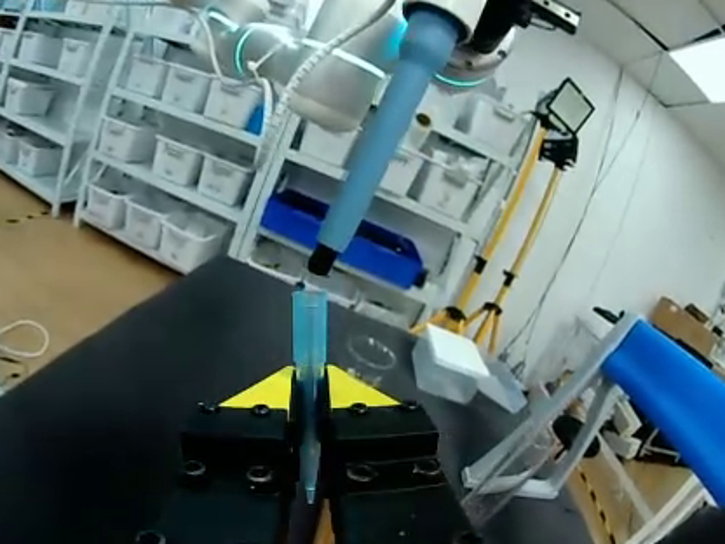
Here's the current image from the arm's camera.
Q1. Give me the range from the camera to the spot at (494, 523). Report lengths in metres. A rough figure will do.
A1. roughly 0.3 meters

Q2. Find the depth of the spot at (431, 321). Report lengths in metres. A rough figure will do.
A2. roughly 1.8 meters

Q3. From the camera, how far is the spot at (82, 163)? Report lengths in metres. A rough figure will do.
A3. roughly 2.0 meters

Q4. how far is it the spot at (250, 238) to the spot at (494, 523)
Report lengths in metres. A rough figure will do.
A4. roughly 1.8 meters

